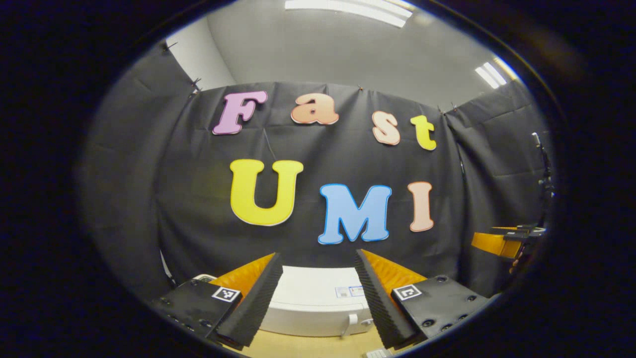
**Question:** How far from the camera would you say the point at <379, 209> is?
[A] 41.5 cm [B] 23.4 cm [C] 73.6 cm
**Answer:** [C] 73.6 cm

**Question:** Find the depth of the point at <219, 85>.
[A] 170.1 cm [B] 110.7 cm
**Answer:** [A] 170.1 cm

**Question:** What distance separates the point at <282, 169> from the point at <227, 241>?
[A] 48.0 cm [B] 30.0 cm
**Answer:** [A] 48.0 cm

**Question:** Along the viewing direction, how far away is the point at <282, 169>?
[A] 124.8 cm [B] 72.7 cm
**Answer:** [B] 72.7 cm

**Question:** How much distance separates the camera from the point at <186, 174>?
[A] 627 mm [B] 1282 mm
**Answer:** [A] 627 mm

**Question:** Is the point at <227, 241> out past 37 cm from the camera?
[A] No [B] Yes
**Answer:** [B] Yes

